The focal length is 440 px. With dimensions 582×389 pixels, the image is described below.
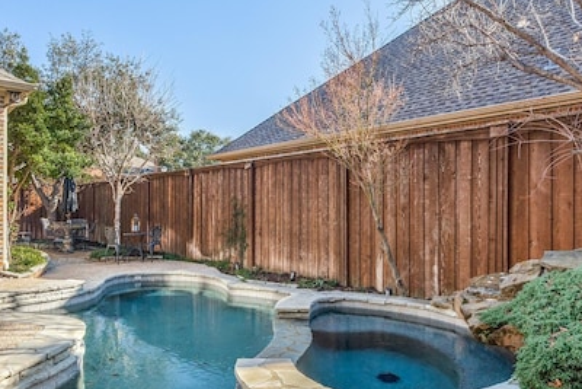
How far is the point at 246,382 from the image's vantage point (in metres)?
3.41

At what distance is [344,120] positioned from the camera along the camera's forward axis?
7.40m

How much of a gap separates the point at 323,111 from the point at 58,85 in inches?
329

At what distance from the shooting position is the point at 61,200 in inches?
644

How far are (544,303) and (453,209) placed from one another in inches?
104

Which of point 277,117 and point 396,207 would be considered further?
point 277,117

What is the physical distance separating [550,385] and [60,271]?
9241 millimetres

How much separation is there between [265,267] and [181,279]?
71.1 inches

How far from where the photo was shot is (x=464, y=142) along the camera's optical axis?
6573 mm

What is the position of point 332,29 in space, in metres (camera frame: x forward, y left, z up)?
(8.16, -0.70, 2.94)

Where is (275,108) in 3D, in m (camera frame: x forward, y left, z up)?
(13.02, 0.50, 2.50)

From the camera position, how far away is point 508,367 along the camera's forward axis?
14.0ft

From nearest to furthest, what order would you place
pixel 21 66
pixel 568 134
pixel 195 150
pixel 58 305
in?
pixel 568 134
pixel 58 305
pixel 21 66
pixel 195 150

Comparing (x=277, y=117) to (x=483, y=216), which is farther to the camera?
(x=277, y=117)

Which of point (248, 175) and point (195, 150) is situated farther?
point (195, 150)

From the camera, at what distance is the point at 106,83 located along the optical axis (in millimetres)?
14340

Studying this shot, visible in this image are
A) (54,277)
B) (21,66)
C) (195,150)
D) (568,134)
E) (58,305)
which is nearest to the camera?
(568,134)

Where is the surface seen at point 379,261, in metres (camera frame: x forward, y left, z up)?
(7.35, -1.41, -1.11)

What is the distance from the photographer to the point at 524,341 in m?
4.12

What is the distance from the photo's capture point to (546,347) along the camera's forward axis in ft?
11.2

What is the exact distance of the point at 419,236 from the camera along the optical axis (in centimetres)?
691

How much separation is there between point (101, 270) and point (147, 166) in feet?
40.9

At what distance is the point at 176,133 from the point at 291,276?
948 cm
